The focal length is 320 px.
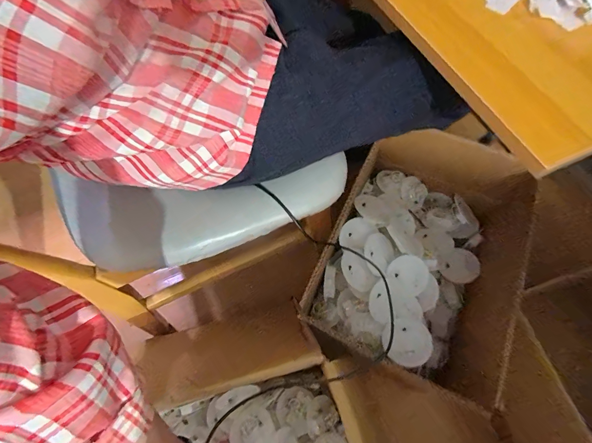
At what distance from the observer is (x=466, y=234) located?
59.3 cm

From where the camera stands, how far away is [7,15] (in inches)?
5.22

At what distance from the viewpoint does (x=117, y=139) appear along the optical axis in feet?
0.887

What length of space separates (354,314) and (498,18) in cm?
41.1

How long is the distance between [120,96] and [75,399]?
0.221 meters

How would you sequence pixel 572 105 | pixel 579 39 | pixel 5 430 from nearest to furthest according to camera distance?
pixel 5 430, pixel 572 105, pixel 579 39

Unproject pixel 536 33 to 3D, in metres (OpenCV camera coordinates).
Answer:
(0.246, -0.192, 0.327)

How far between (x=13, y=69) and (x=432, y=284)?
51.1 centimetres

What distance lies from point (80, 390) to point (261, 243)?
437 millimetres

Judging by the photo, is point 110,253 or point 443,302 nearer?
point 110,253

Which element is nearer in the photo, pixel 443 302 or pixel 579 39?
pixel 579 39

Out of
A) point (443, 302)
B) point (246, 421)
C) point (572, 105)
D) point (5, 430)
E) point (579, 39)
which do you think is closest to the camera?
point (5, 430)

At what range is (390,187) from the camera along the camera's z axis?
2.034ft

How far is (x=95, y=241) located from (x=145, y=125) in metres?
0.208

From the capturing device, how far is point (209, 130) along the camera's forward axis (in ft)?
0.971

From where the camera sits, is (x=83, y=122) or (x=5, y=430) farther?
(x=83, y=122)

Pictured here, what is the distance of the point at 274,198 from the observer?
1.308 feet

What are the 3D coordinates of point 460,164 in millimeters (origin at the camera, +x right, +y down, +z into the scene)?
(293, -102, 568)

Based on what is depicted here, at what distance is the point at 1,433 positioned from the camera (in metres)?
0.178

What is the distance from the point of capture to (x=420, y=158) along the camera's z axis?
2.006 feet

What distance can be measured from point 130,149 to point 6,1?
0.497 ft

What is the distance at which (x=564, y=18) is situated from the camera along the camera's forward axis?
1.089 ft

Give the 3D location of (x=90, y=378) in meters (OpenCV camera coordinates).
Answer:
(-0.139, 0.107, 0.217)
